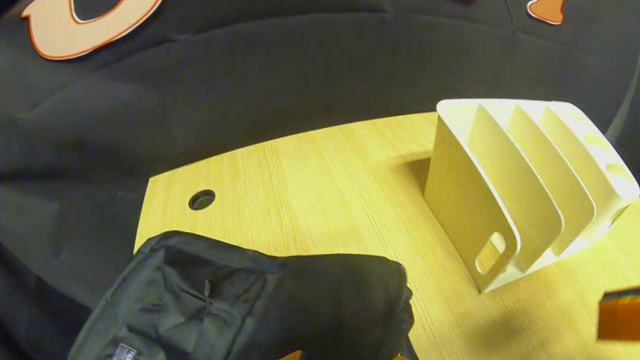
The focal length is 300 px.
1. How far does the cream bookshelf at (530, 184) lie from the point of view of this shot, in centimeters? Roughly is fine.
It's about 31 centimeters away.
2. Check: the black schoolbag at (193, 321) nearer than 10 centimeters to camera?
Nope
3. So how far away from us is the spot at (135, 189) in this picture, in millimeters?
Its depth is about 623 millimeters.
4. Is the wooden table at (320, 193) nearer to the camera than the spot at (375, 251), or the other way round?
Pretty sure it's the spot at (375, 251).
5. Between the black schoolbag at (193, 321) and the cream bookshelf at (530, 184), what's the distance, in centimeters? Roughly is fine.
I get 47 centimeters.
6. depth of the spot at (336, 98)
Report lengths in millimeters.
It's 602 millimeters away.
